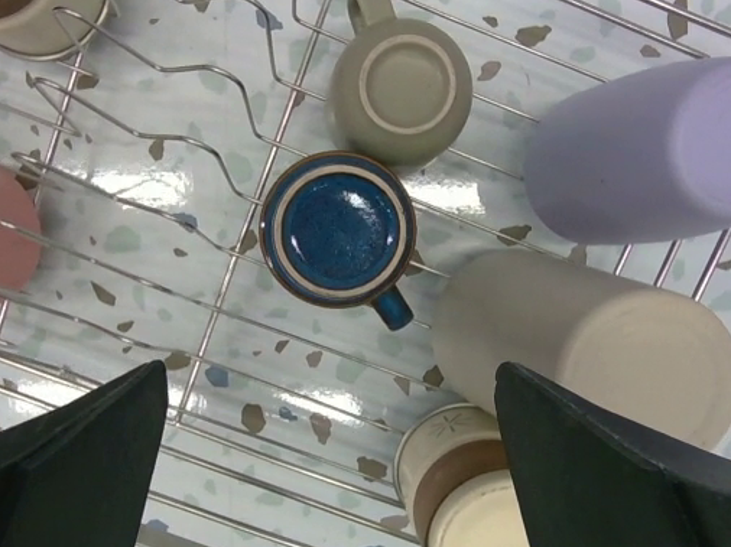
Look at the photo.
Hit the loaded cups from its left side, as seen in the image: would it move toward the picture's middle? no
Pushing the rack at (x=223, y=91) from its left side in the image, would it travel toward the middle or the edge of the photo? the middle
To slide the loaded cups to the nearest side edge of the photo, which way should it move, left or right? right
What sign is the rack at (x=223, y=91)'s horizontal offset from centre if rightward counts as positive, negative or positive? negative
